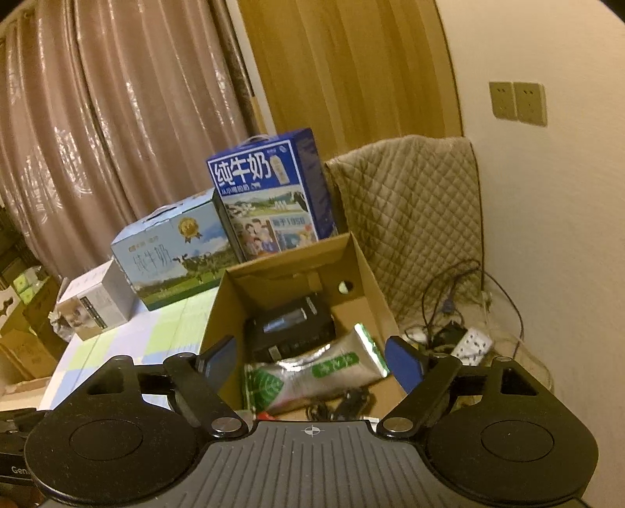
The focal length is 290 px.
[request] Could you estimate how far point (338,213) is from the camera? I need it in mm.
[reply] Point (338,213) sits about 681mm away.
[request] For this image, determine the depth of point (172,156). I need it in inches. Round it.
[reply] Maybe 52in.
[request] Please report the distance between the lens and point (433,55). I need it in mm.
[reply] It's roughly 540mm from the lens.
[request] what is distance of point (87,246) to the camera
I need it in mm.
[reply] I'd say 1396mm.
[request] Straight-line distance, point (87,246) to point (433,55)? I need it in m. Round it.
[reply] It's about 1.90m.
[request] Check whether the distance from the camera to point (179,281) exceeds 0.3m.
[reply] yes
